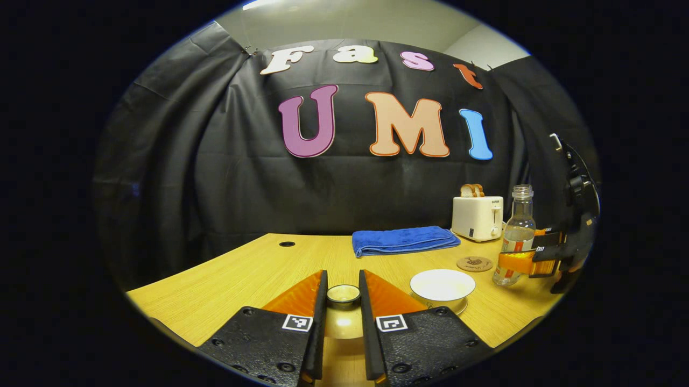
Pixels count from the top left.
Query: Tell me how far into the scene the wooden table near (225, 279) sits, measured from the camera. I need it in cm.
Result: 23.4 cm
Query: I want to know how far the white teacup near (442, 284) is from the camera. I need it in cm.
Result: 15.7 cm
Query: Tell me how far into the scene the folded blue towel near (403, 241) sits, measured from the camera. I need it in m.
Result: 0.490 m
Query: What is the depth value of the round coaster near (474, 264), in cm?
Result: 26.6 cm
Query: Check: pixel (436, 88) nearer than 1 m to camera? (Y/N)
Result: Y
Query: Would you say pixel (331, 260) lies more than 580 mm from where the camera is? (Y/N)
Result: N
